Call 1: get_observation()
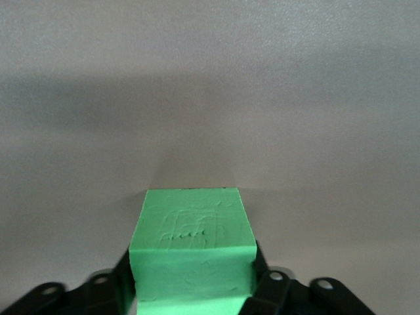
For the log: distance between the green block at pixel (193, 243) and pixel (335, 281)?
~0.063 meters.
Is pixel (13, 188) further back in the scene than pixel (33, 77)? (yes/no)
Yes.
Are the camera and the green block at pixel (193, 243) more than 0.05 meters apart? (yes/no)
Yes.
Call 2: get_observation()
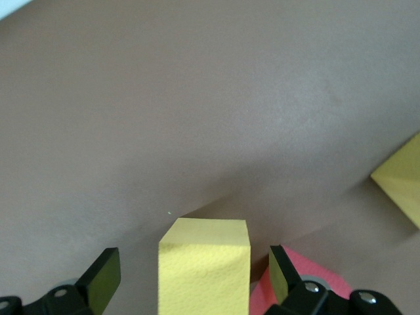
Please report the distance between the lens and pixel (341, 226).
~0.216 meters.
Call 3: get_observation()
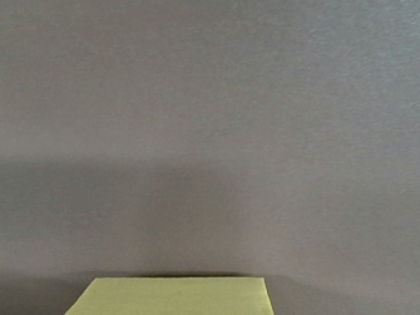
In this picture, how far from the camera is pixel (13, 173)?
~0.185 meters.
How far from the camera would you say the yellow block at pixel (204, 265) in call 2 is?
~0.167 meters.
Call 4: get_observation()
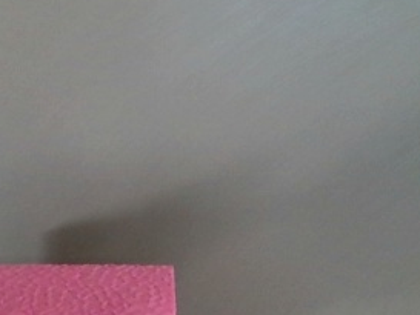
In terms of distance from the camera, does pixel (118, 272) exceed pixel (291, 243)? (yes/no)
No.
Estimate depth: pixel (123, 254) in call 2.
~0.233 meters.
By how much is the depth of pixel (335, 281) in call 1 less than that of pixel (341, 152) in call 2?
0.111 meters.
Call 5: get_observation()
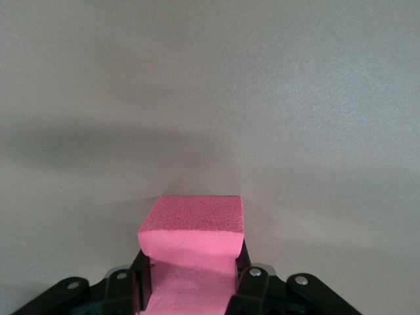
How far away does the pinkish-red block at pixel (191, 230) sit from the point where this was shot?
~0.123 meters.
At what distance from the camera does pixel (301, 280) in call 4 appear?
~0.212 meters.
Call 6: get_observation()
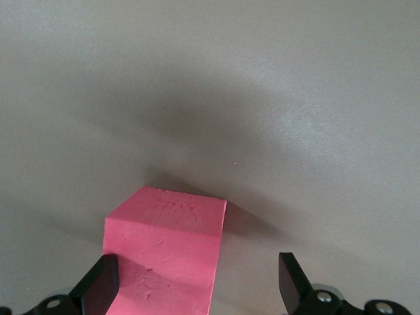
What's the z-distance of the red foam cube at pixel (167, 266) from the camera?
~0.138 meters.
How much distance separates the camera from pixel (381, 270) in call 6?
~0.189 meters.
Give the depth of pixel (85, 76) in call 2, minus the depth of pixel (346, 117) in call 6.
0.057 meters.
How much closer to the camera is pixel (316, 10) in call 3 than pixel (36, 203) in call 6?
0.032 meters.
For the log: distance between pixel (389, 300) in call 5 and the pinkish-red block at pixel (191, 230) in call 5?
~0.174 meters.
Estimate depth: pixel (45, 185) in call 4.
~0.202 meters.
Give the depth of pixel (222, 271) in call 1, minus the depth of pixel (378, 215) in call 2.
-0.090 meters.
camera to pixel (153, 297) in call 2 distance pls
~0.231 meters.
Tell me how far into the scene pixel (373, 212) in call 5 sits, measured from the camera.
~0.183 meters.
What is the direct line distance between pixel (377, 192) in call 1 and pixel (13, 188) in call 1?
~0.250 meters.
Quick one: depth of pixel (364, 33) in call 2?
~0.210 meters.
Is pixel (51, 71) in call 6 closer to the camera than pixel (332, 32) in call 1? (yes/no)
No.
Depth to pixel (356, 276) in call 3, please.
~0.180 meters.
